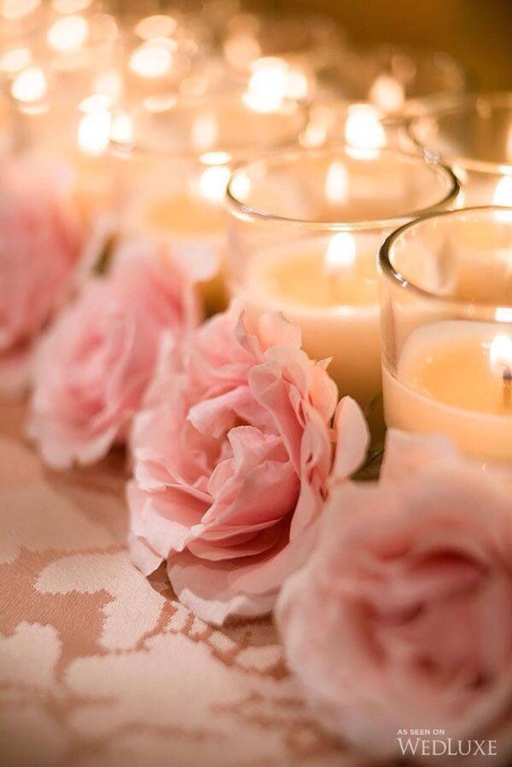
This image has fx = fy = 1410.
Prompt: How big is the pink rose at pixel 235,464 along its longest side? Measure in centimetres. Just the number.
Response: 7.4

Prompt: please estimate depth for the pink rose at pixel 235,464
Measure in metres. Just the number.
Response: 0.325

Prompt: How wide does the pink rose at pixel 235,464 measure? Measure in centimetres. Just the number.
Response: 5.3

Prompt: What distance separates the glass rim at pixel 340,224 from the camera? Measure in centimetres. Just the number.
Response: 35.2

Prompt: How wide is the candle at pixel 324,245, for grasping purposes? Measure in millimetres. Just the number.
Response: 62

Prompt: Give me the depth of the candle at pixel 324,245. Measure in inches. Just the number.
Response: 15.4

